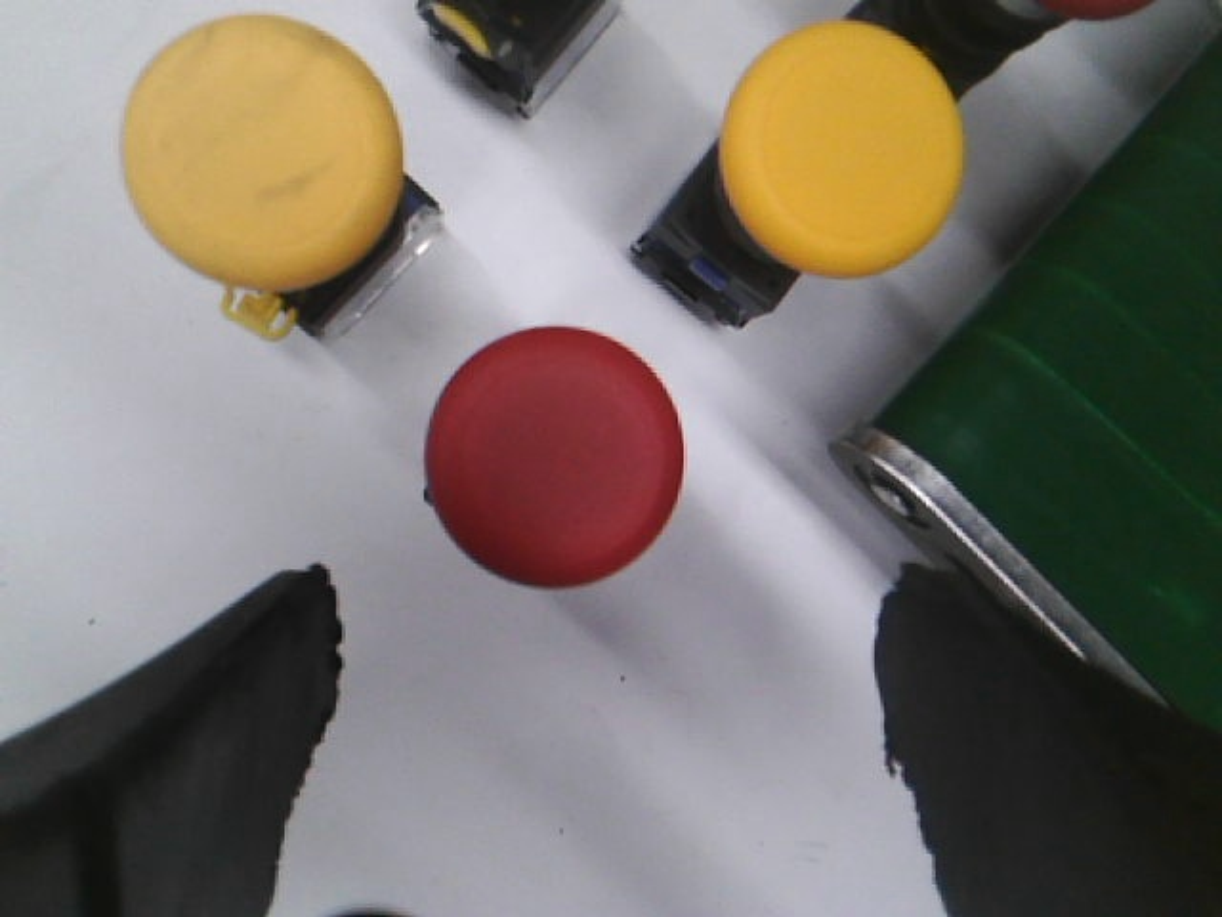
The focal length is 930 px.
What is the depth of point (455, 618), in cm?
20.7
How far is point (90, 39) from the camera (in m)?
0.197
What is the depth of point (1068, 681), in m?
0.085
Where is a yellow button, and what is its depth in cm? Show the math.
Position in the image: (842, 132)
Edges: (720, 149), (963, 149)
Span in pixels = 963 - 720 = 243 px
Real span: about 3.7 cm
Distance from the camera = focal length * real span / span in pixels = 930 * 3.7 / 243 = 14.2 cm
